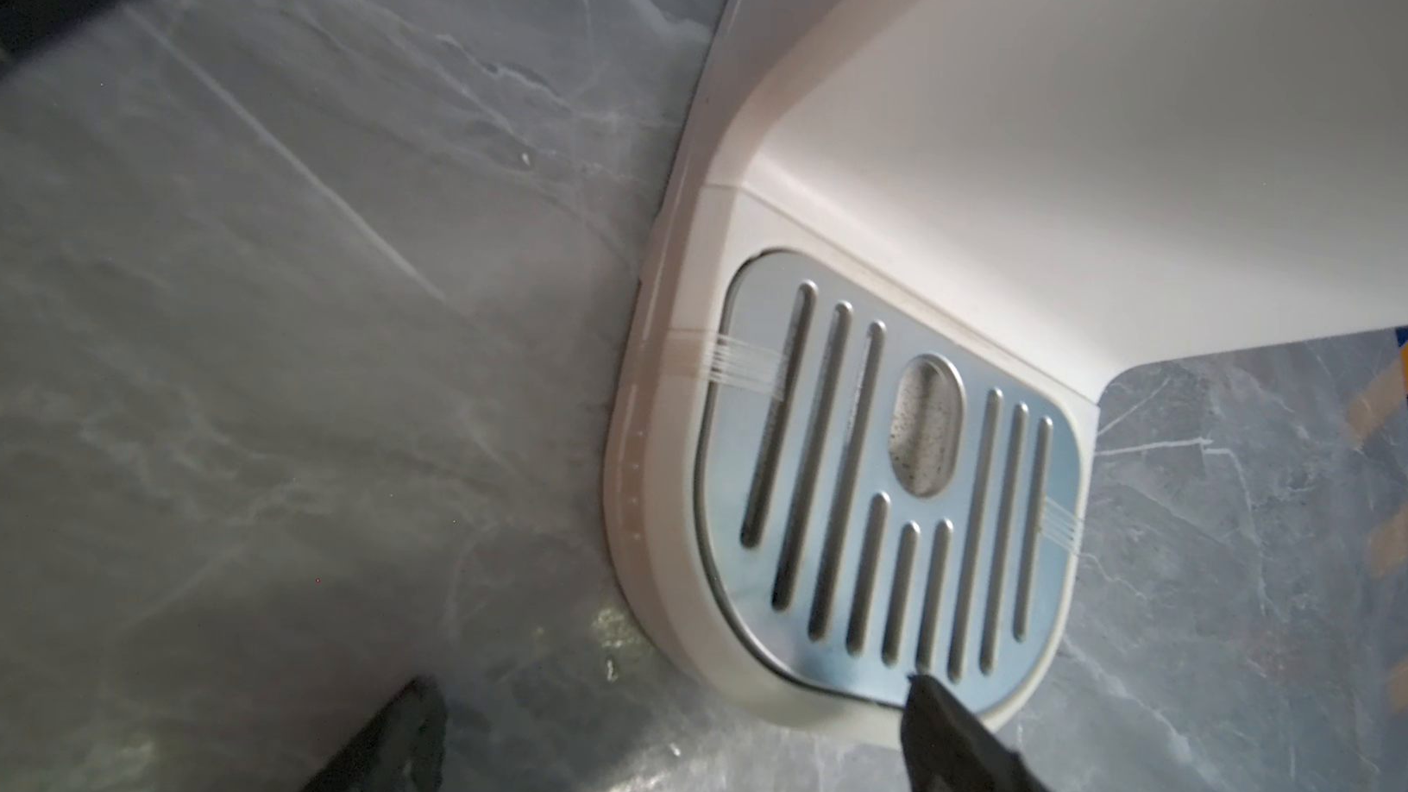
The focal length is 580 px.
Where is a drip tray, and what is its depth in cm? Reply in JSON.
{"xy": [887, 483], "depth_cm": 11.9}
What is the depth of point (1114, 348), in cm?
14.8
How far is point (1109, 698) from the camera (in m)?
0.177
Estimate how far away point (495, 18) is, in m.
0.114
